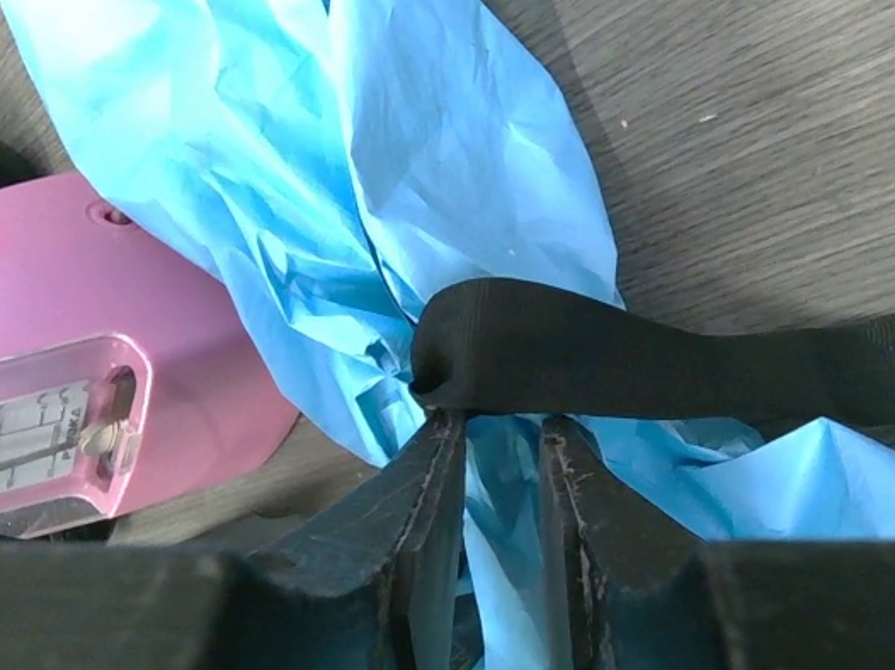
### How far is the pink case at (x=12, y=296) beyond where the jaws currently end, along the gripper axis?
roughly 6.2 cm

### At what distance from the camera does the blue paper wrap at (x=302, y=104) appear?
roughly 15.9 cm

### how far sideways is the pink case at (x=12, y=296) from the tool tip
14.1 cm to the left

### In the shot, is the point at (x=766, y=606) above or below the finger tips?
below

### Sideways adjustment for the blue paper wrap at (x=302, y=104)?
4.3 cm to the left

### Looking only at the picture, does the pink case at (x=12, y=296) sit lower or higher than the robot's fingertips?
higher

